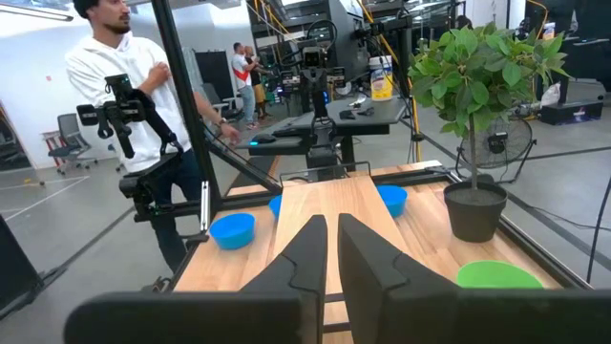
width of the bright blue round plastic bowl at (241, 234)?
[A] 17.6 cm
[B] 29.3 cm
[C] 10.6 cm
C
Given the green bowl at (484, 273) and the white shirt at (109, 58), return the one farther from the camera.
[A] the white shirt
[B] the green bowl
A
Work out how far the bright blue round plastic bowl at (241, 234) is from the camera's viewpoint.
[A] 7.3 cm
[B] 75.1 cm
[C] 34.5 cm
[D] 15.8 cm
B
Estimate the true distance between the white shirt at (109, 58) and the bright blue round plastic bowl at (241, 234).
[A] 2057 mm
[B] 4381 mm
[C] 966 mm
C
